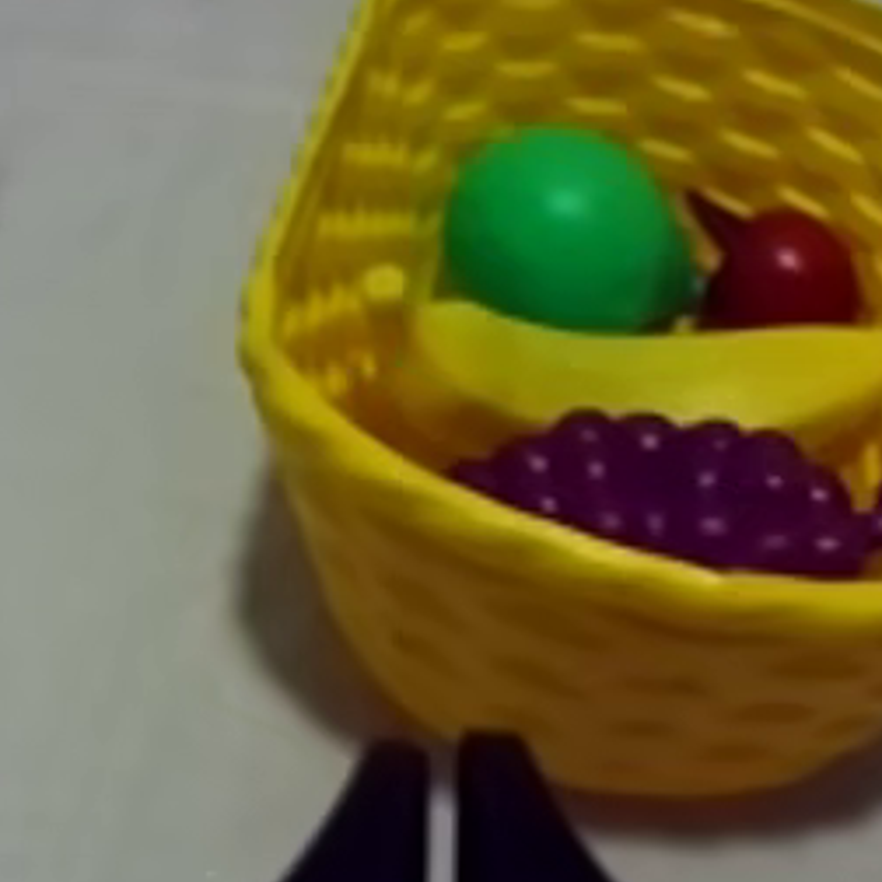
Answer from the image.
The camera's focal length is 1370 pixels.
1. Sweeping a sheet leftward across the whole view, which ends up covered first: the small red fruit seen at (x=789, y=274) or the green fruit seen at (x=561, y=225)?
The small red fruit.
2. If the small red fruit seen at (x=789, y=274) and the green fruit seen at (x=561, y=225) swapped places, on which side of the small red fruit seen at (x=789, y=274) would the green fruit seen at (x=561, y=225) then be in the image, right or left?
Right.
3. Set down on a tray, which would leave less free space on it, the green fruit seen at (x=561, y=225) or the yellow basket seen at (x=684, y=677)?
The yellow basket.
